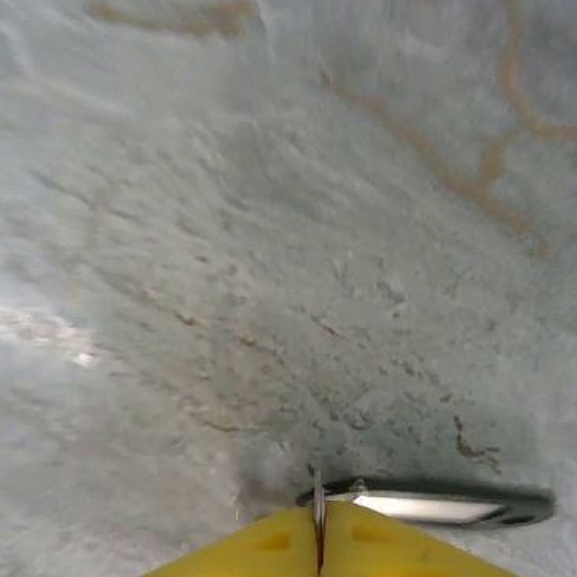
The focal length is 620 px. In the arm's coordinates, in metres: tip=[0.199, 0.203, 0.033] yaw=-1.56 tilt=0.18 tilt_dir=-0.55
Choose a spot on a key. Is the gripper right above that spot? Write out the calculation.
Key: at (429, 502)
Going straight down, the gripper lands at: (307, 464)
Offset right in the picture ≈ 0.022 m
Offset up in the picture ≈ -0.008 m
Picture right, in the arm's axes = (cos(yaw), sin(yaw)) = (cos(-1.56), sin(-1.56)) = (0.011, -1.000)
Picture up, in the arm's axes = (-sin(yaw), cos(yaw)) = (1.000, 0.011)
Move = offset right × picture right + offset up × picture up = 0.022 × (0.011, -1.000) + (-0.008) × (1.000, 0.011) = (-0.008, -0.022) m
New position = tip + move = (0.199, 0.203) + (-0.008, -0.022) = (0.191, 0.181) m
Distance to move = √((-0.008)² + (-0.022)²) = 0.023 m
Lined up (within 0.02 m)? 0.023 ≥ 0.02, so no
